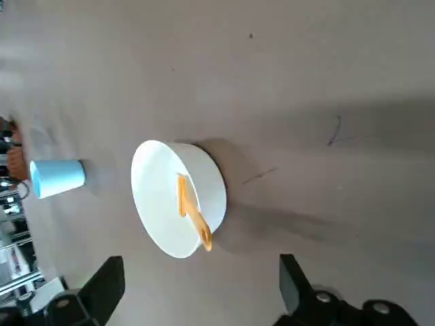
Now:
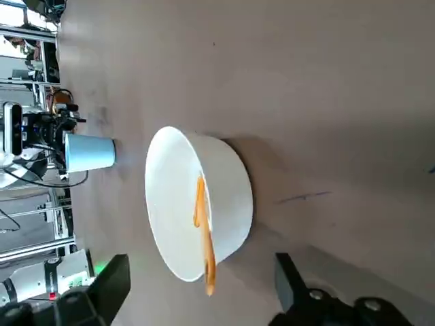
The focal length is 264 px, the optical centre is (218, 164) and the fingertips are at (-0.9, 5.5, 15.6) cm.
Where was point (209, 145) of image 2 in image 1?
[187, 149]
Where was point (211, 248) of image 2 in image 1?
[204, 221]
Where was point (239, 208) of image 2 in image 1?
[216, 193]
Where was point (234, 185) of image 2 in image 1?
[210, 176]
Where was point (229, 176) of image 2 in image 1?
[205, 171]
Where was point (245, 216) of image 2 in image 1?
[221, 199]
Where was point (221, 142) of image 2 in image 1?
[192, 146]
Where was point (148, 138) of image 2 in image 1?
[122, 154]
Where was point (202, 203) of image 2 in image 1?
[186, 197]
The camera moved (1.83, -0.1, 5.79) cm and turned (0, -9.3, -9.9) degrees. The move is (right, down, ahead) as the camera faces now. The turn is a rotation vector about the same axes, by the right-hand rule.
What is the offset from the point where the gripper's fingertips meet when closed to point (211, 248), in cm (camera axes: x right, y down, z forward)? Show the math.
In image 1: (204, 221)
Lens distortion: small
Without the rotation = (204, 221) rotated by (0, 9.3, 9.9) degrees = (237, 222)
Disparity in x = 237 − 211 = 26 px
Pixels from centre = 237 − 218 = 19 px
Depth = (focal length × move right − pixels from centre × move ahead) ÷ disparity = (264 × 1.83 − 19 × 5.79) ÷ 26 = (483.12 − 110.01) ÷ 26 = 373.11 ÷ 26 = 14.4 cm
Right of the camera = (x − centre x) × depth ÷ focal length = (211 − 218) × 14.4 ÷ 264 = -0.4 cm
Down from the camera = (y − centre y) × depth ÷ focal length = (248 − 164) × 14.4 ÷ 264 = 4.6 cm
Offset = (right, down, depth) − fingertips = (-0.4, 4.6, 14.4) − (-0.9, 5.5, 15.6) = (0.5, -0.9, -1.2) cm
Is that point where the fingertips would close? maybe
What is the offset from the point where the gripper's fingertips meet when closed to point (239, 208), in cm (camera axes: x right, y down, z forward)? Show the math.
In image 1: (216, 193)
Lens distortion: small
Without the rotation = (216, 193) rotated by (0, 9.3, 9.9) degrees = (254, 196)
Disparity in x = 254 − 239 = 15 px
Pixels from centre = 254 − 218 = 36 px
Depth = (focal length × move right − pixels from centre × move ahead) ÷ disparity = (264 × 1.83 − 36 × 5.79) ÷ 15 = (483.12 − 208.44) ÷ 15 = 274.68 ÷ 15 = 18.3 cm
Right of the camera = (x − centre x) × depth ÷ focal length = (239 − 218) × 18.3 ÷ 264 = 1.5 cm
Down from the camera = (y − centre y) × depth ÷ focal length = (208 − 164) × 18.3 ÷ 264 = 3.1 cm
Offset = (right, down, depth) − fingertips = (1.5, 3.1, 18.3) − (-0.9, 5.5, 15.6) = (2.4, -2.4, 2.7) cm
Is that point where the fingertips would close? no
